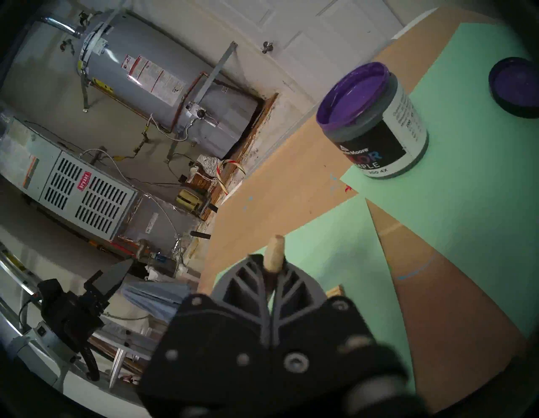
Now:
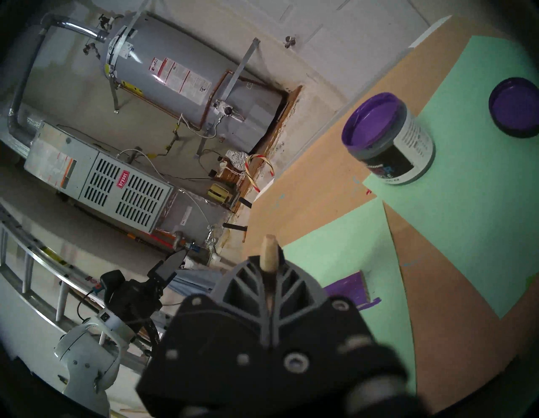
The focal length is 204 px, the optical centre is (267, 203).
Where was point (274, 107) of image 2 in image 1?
[249, 113]
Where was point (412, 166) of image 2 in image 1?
[404, 152]
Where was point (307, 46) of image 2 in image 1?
[285, 52]
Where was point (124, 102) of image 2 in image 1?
[94, 101]
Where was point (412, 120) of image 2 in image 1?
[404, 93]
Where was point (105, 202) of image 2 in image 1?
[65, 205]
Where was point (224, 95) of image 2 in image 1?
[198, 97]
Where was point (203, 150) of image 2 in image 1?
[173, 154]
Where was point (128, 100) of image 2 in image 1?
[98, 99]
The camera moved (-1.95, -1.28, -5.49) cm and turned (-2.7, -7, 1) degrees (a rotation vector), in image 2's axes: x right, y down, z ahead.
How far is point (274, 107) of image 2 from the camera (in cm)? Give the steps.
Match in image 1: (249, 113)
Lens distortion: small
Corrected for the turn = (249, 113) rotated by (2.7, 7, -1) degrees = (272, 102)
Parallax in y = 102 − 107 = -5 px, too small to triangulate
Estimated depth ≈ 159.1 cm
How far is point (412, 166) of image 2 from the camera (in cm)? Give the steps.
Match in image 1: (404, 152)
Lens distortion: too large to triangulate
Estimated depth ≈ 19.1 cm
